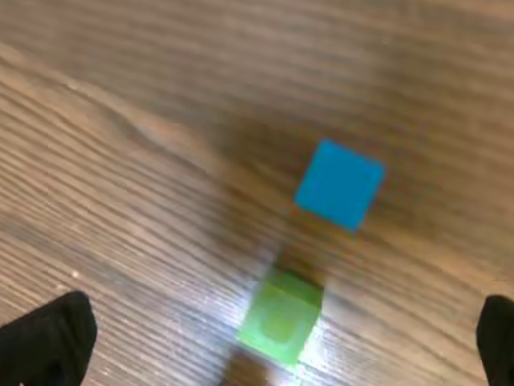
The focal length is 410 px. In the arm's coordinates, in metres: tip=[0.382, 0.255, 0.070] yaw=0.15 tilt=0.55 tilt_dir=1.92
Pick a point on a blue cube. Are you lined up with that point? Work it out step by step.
Blue cube: at (340, 183)
Spot straight below the gripper: (306, 269)
Error right in the image ~ 0.014 m
Error up in the image ~ 0.036 m
Image right, in the arm's axes = (cos(yaw), sin(yaw)) = (cos(0.15), sin(0.15)) = (0.989, 0.149)
Image up, in the arm's axes = (-sin(yaw), cos(yaw)) = (-0.149, 0.989)
Move = error right * image right + error up * image up = 0.014 * (0.989, 0.149) + 0.036 * (-0.149, 0.989) = (0.008, 0.038) m
New position = tip + move = (0.382, 0.255) + (0.008, 0.038) = (0.390, 0.293) m
Length of the move = sqrt(0.008**2 + 0.038**2) = 0.039 m
Lined up (within 0.02 m)? 0.039 >= 0.02, so no
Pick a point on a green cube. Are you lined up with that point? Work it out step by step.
Green cube: at (282, 315)
Spot straight below the gripper: (306, 269)
Error right in the image ~ -0.007 m
Error up in the image ~ -0.014 m
Image right, in the arm's axes = (cos(yaw), sin(yaw)) = (cos(0.15), sin(0.15)) = (0.989, 0.149)
Image up, in the arm's axes = (-sin(yaw), cos(yaw)) = (-0.149, 0.989)
Move = error right * image right + error up * image up = -0.007 * (0.989, 0.149) + (-0.014) * (-0.149, 0.989) = (-0.005, -0.015) m
New position = tip + move = (0.382, 0.255) + (-0.005, -0.015) = (0.377, 0.240) m
Length of the move = sqrt((-0.005)**2 + (-0.015)**2) = 0.016 m
Lined up (within 0.02 m)? 0.016 < 0.02, so yes
